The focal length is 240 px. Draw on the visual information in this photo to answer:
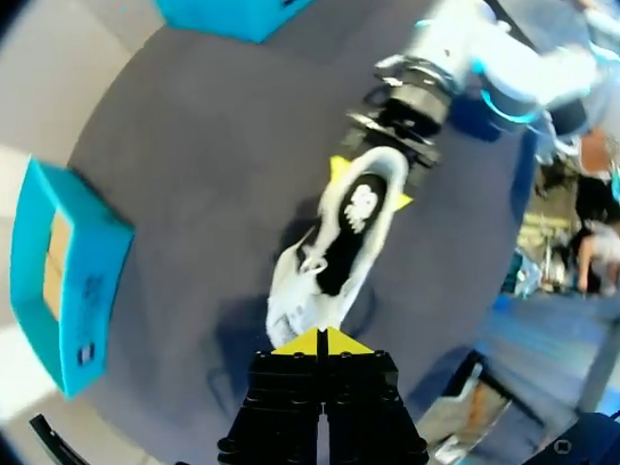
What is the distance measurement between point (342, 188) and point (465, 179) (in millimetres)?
257

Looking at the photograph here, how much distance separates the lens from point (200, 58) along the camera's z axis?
35.0 centimetres

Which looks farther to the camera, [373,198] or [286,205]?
[286,205]

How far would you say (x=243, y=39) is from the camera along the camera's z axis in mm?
349

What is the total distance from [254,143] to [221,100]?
0.109 meters

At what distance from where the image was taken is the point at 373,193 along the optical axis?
31.1 cm

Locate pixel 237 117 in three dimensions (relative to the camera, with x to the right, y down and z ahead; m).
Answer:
(-0.119, -0.185, 0.349)

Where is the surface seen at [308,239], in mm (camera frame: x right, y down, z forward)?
(-2, 9, 302)

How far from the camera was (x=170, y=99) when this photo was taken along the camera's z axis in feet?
1.138

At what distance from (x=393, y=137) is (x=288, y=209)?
0.577ft

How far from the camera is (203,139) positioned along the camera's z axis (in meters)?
0.346

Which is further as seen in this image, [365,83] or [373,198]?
[365,83]

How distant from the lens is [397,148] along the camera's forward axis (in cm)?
28.2

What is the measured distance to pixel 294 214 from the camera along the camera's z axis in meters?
0.347

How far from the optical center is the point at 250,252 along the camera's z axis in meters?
0.344

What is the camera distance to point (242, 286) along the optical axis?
34.2cm

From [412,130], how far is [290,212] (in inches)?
7.92

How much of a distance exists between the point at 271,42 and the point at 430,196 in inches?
16.12

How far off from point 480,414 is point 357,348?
210.0 cm

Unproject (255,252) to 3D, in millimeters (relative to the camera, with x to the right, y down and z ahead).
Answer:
(-79, 29, 344)

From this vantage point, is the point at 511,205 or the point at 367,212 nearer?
the point at 367,212
